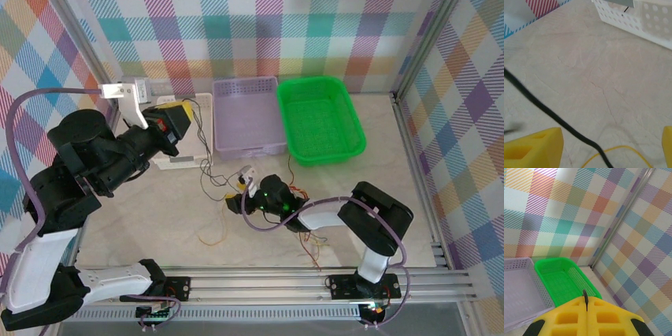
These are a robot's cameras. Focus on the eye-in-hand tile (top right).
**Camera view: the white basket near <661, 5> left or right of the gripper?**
right

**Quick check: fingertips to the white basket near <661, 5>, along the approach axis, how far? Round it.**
around 5 inches

